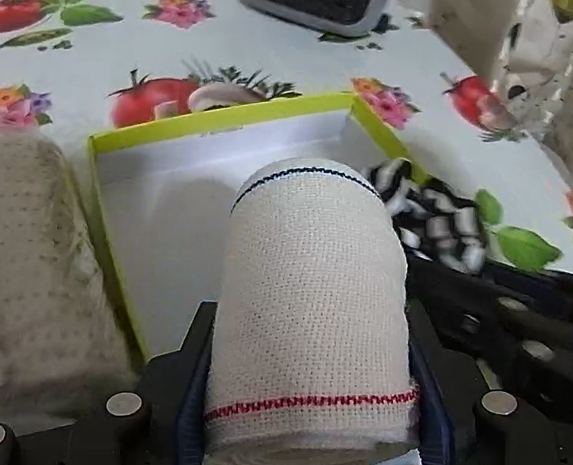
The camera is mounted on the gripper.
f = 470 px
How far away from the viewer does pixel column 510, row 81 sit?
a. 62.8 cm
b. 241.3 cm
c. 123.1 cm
a
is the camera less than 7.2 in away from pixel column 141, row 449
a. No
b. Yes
b
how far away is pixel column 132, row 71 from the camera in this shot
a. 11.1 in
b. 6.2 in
a
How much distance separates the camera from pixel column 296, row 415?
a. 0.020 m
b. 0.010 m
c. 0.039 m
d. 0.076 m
d
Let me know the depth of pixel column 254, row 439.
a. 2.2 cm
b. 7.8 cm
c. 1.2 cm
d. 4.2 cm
b
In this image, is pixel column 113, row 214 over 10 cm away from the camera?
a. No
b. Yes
b
